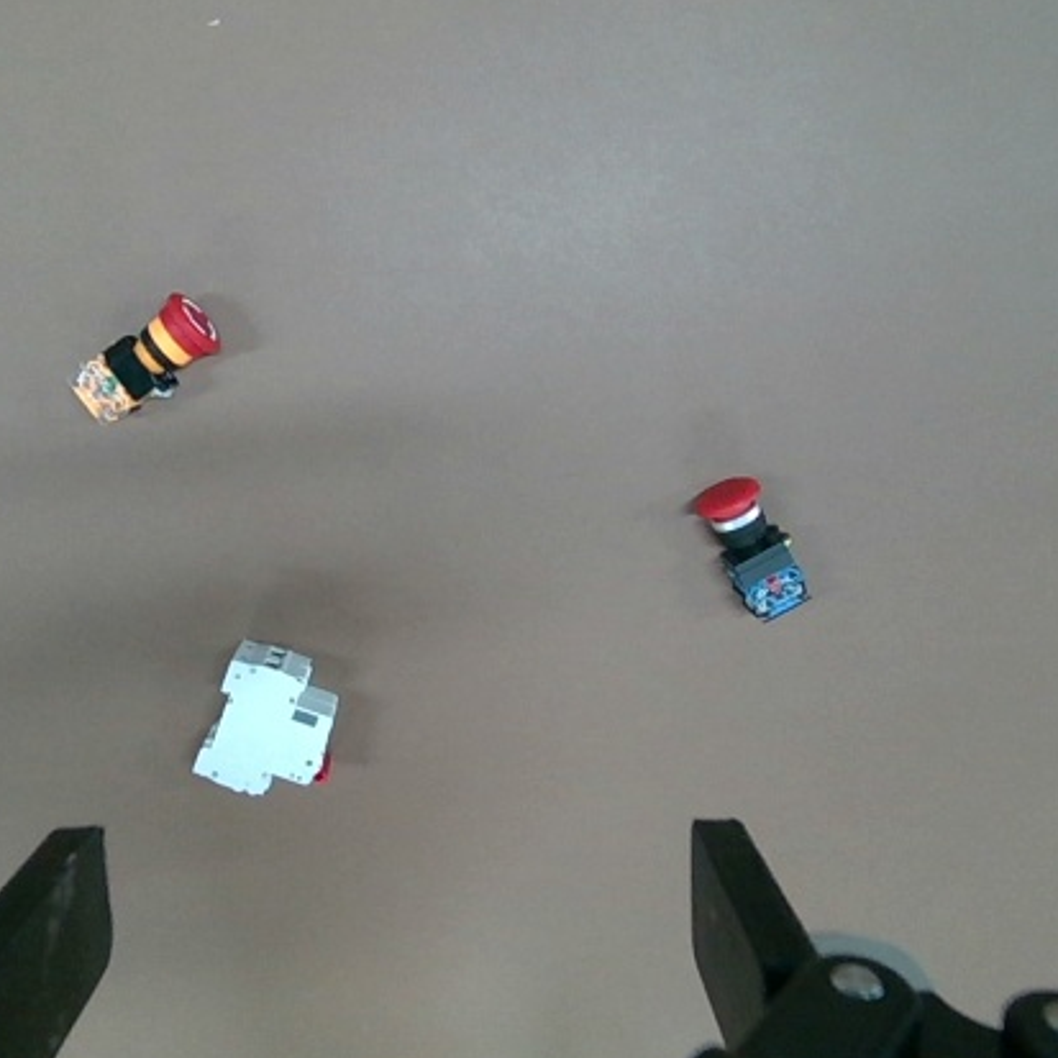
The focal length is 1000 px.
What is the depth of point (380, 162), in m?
0.54
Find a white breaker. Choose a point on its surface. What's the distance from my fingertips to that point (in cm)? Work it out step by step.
Where the fingertips would meet: pixel (398, 841), depth ≈ 16.4 cm
White breaker: pixel (272, 731), depth ≈ 56.2 cm
Forward = object depth − fingertip depth = 56.2 − 16.4 = 39.8 cm
Right of the fingertips ≈ -9.8 cm
Down from the fingertips ≈ 8.3 cm
Straight-line distance = √(forward² + right² + down²) = √(39.8² + (-9.8)² + 8.3²) = 41.8 cm
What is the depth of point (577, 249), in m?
0.55
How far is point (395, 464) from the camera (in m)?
0.57
